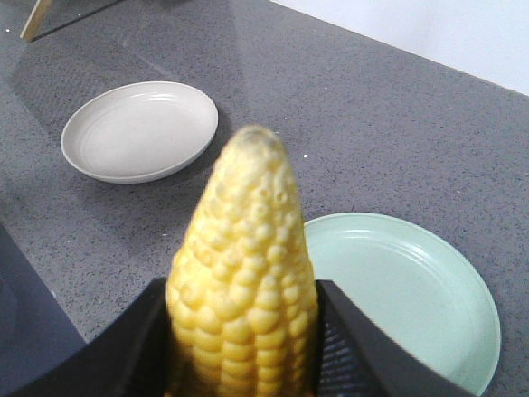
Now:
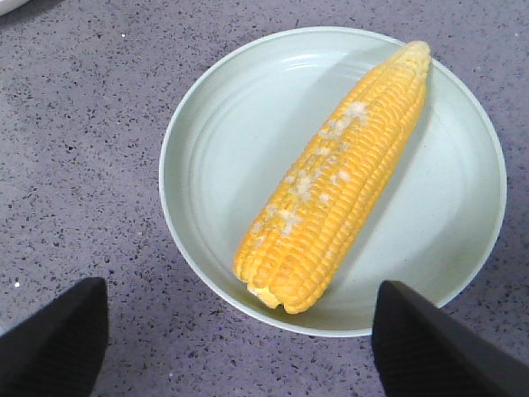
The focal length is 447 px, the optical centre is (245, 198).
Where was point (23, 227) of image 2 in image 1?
hidden
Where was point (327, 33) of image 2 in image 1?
[374, 218]
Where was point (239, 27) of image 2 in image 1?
[313, 206]
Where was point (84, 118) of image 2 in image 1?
hidden
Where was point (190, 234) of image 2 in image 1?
hidden
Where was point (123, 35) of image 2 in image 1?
hidden
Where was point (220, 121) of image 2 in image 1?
hidden
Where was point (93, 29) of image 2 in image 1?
hidden
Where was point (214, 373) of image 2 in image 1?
out of view
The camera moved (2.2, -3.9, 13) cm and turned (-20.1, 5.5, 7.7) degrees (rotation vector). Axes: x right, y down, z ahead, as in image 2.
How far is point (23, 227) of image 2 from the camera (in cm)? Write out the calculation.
Same point in image 1: hidden, so can't triangulate
Depth ~ 28.1 cm
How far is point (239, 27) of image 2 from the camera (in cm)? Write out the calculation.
Same point in image 1: (313, 206)
Lens distortion: small
Without the rotation = (313, 206) rotated by (20.1, -5.5, -7.7) degrees = (262, 38)
Shift in x = 262 - 239 = 23 px
Pixels from centre = 262 - 245 = 17 px
Depth = (focal length * move right - pixels from centre * move ahead) / shift = (447 * 2.2 - 17 * 13) / 23 = (983.4 - 221) / 23 = 762.4 / 23 = 33.1 cm
